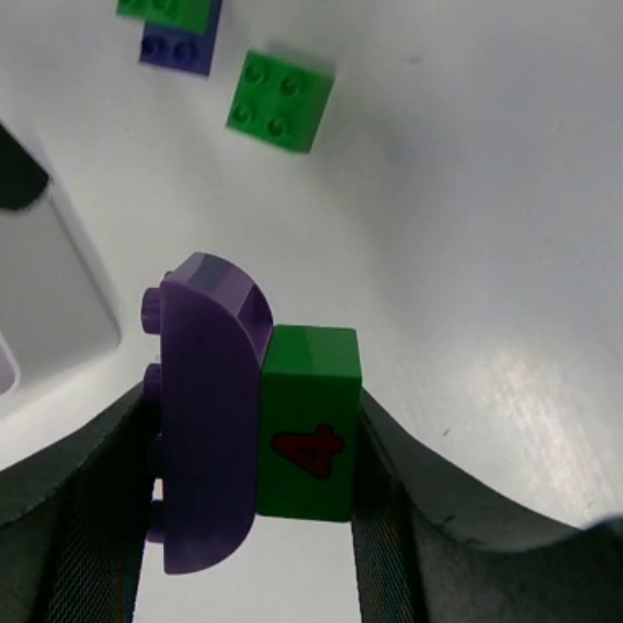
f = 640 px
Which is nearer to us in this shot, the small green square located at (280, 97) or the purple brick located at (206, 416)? Pretty sure it's the purple brick.
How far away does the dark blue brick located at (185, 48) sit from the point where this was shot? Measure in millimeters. I'd estimate 267 mm.
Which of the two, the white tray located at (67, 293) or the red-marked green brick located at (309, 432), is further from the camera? Probably the white tray.
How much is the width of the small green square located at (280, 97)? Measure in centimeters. Just about 3 cm.
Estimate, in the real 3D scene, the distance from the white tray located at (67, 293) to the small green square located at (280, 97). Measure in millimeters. They're about 140 mm apart.
